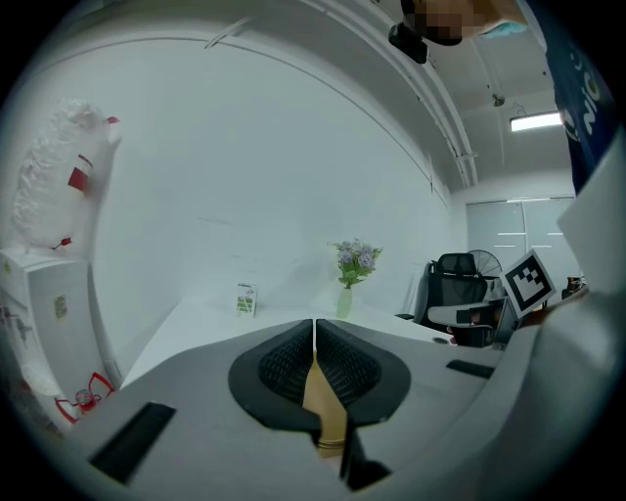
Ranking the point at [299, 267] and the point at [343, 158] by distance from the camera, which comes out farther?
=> The point at [343, 158].
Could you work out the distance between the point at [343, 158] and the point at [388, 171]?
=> 49.2cm.
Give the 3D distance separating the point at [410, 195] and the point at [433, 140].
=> 175.0cm.
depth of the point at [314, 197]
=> 68.2cm.
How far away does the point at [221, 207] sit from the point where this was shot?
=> 48.6cm.
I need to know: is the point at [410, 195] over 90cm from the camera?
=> Yes.
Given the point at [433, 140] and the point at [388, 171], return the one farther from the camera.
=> The point at [433, 140].
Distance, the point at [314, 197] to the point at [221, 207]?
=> 40.8cm.
